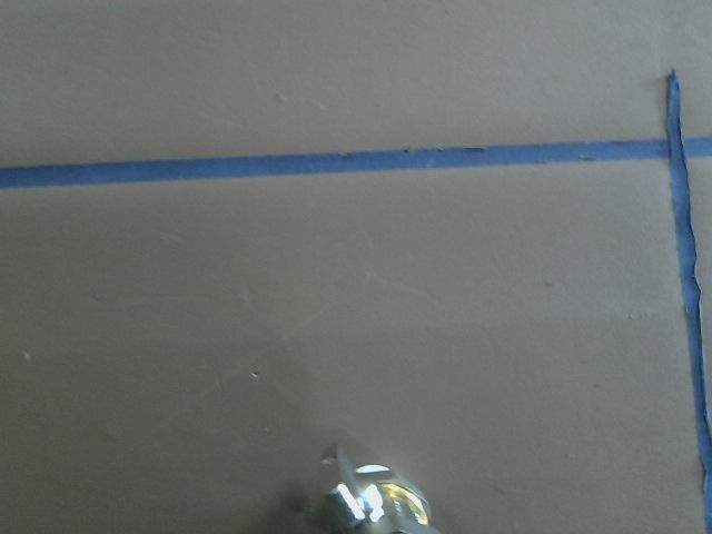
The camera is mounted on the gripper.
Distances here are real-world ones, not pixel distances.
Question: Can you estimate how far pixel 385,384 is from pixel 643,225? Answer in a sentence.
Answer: My estimate is 15.0 cm.

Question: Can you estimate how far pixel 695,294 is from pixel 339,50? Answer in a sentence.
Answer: My estimate is 21.2 cm.

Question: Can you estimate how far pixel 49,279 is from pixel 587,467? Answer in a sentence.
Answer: My estimate is 26.5 cm.

